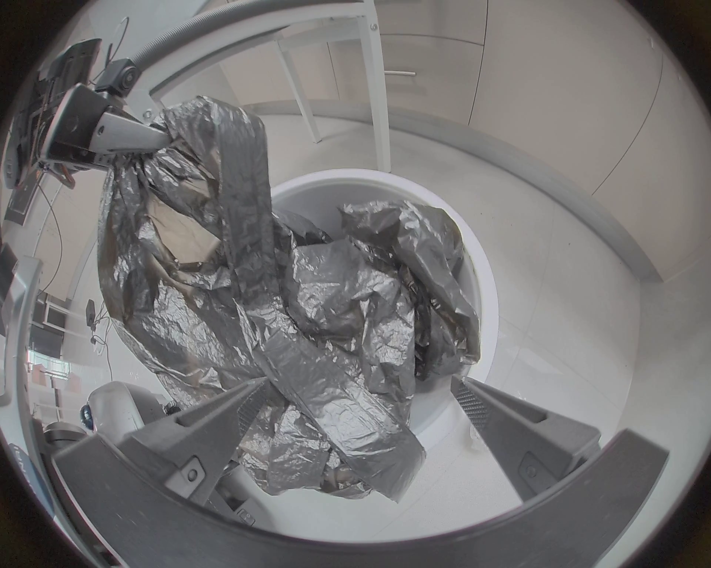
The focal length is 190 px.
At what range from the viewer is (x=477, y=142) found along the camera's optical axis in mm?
432

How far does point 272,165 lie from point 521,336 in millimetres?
874

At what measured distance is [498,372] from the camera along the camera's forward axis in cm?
28.4

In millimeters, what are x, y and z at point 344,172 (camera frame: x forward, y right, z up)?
(154, -9, 99)

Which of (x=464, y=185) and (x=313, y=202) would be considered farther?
(x=464, y=185)

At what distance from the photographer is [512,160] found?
15.80 inches

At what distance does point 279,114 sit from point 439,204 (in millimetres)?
1191

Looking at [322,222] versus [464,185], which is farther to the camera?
[464,185]

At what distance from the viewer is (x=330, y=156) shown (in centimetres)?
55.6

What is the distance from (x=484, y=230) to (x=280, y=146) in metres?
0.784

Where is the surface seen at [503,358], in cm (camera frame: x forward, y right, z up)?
(29.1, 27.7, -13.8)

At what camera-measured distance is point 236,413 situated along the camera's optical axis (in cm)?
6.0

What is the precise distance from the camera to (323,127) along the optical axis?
64.1 centimetres

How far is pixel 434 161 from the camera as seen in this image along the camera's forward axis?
0.486 m

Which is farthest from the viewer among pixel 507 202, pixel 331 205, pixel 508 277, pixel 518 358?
pixel 507 202

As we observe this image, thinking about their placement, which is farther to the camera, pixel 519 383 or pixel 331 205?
pixel 519 383

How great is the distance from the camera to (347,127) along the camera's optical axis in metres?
0.616

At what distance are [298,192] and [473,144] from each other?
0.613 m

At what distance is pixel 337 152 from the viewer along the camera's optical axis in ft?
1.830

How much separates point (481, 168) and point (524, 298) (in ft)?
1.319

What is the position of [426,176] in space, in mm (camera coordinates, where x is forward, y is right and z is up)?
(466, 195, 297)

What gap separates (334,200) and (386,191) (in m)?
0.049

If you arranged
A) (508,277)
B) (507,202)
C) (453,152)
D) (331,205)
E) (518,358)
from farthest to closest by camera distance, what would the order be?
(453,152) > (507,202) > (508,277) > (518,358) > (331,205)
